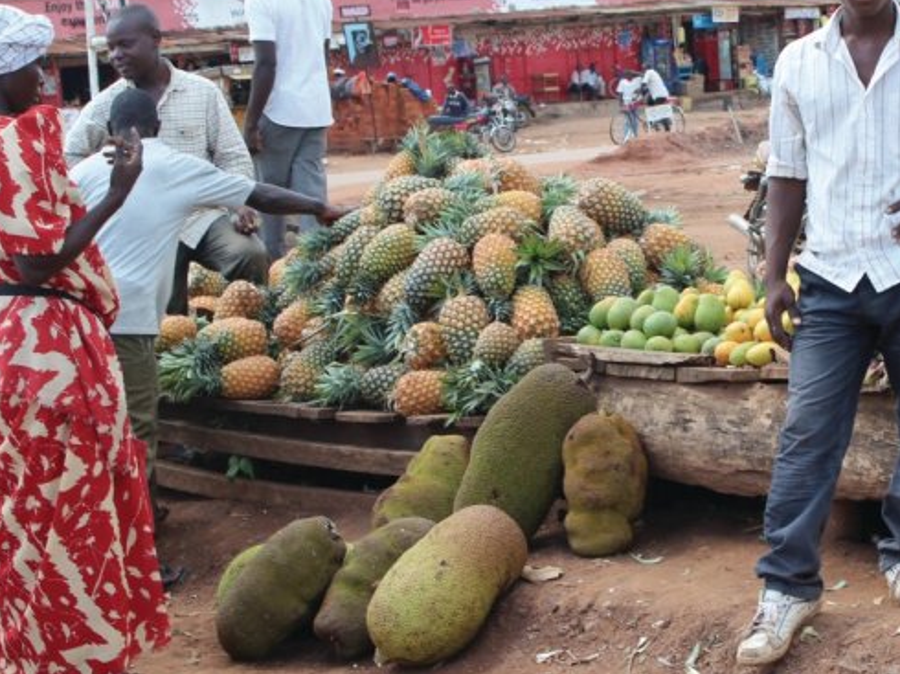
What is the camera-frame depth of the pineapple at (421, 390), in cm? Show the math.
Opposite edges: (391, 393), (444, 393)
Real size across the line of sight ≈ 21.6 cm
Size in pixels = 444 − 391 = 53 px
Focal length ≈ 1690 px
Distance from the camera = focal length × real size / size in pixels = 1690 × 21.6 / 53 = 688.8 cm
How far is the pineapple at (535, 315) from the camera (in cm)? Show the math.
Opposite edges: (535, 285), (535, 338)
Real size across the line of sight ≈ 21.6 cm
Size in pixels = 338 − 285 = 53 px
Distance from the camera = focal length × real size / size in pixels = 1690 × 21.6 / 53 = 688.8 cm
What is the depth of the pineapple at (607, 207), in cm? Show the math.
Opposite edges: (586, 181), (638, 232)
Real size across the line of sight ≈ 32.6 cm
Size in pixels = √((638 − 586)² + (232 − 181)²) = 73 px
Distance from the camera = focal length × real size / size in pixels = 1690 × 32.6 / 73 = 754.7 cm
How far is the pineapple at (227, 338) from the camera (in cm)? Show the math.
Opposite edges: (197, 341), (262, 323)
Real size across the line of sight ≈ 30.8 cm
Size in pixels = √((262 − 197)² + (341 − 323)²) = 67 px
Distance from the camera = focal length × real size / size in pixels = 1690 × 30.8 / 67 = 776.9 cm
